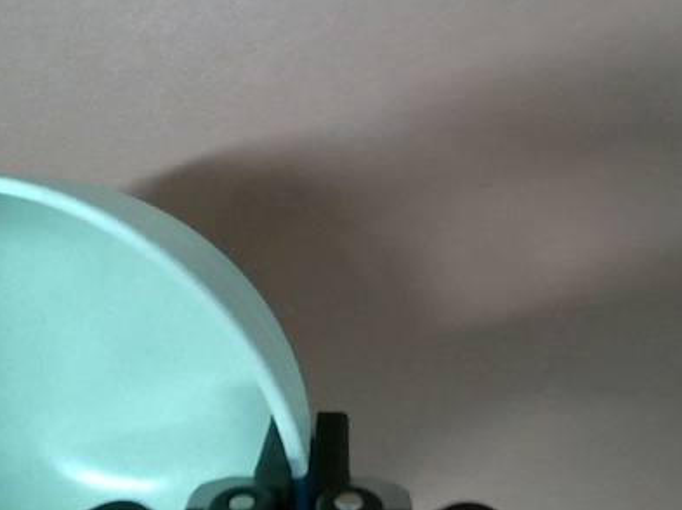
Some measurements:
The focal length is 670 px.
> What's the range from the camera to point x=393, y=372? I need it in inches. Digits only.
8.8
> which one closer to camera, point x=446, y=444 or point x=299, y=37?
point x=299, y=37
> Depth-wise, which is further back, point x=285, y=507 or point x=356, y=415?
point x=356, y=415
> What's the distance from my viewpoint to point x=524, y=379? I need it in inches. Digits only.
8.5
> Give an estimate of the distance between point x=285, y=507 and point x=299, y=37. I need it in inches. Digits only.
5.1
